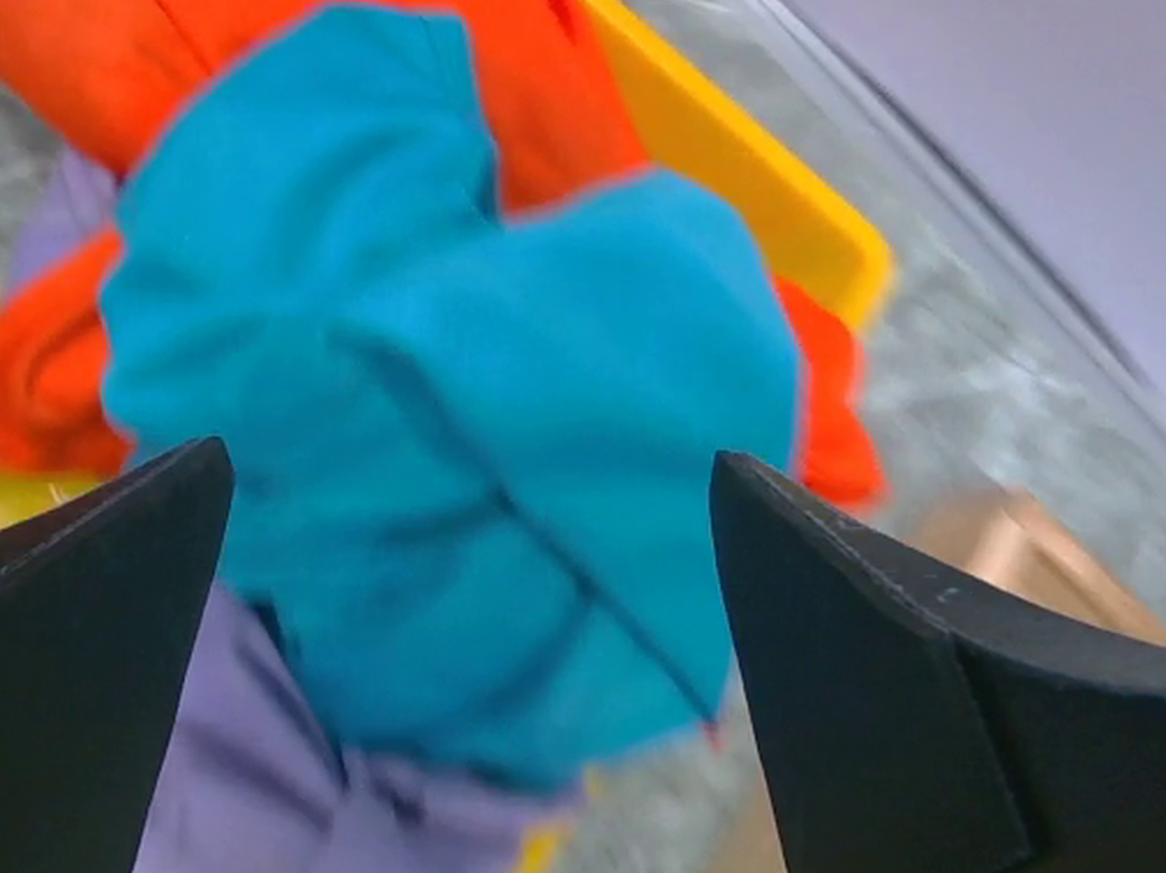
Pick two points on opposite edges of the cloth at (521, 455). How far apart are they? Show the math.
Actual size ≈ 22.8 cm
Opposite edges: (246, 60), (704, 717)
Size in pixels = √((704 − 246)² + (717 − 60)²) = 801 px
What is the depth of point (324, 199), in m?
0.21
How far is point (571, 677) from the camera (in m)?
0.26
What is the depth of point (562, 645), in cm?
25.8
